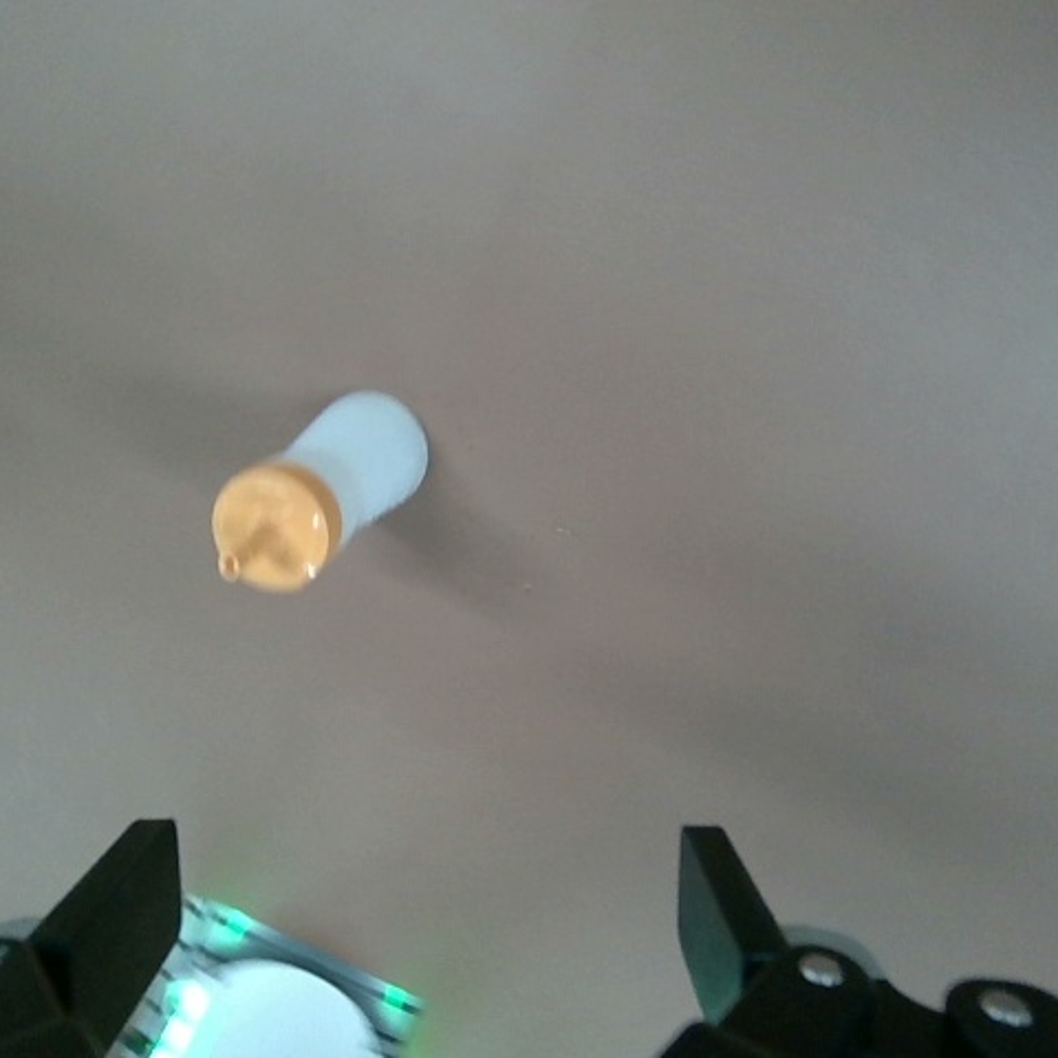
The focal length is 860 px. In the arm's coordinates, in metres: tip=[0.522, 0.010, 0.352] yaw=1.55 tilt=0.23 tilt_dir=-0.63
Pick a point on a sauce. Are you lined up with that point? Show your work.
Sauce: at (322, 497)
Spot straight below the gripper: (548, 454)
Error right in the picture ~ -0.085 m
Error up in the picture ~ 0.012 m (measured parallel to the ground, though from here the point appears below the landing spot)
Picture right, in the arm's axes = (cos(yaw), sin(yaw)) = (cos(1.55), sin(1.55)) = (0.021, 1.000)
Picture up, in the arm's axes = (-sin(yaw), cos(yaw)) = (-1.000, 0.021)
Move = error right * picture right + error up * picture up = -0.085 * (0.021, 1.000) + 0.012 * (-1.000, 0.021) = (-0.014, -0.085) m
Goal = tip + move = (0.522, 0.010) + (-0.014, -0.085) = (0.508, -0.075) m
Length of the move = sqrt((-0.014)**2 + (-0.085)**2) = 0.086 m
Lined up (within 0.02 m)? 0.086 >= 0.02, so no
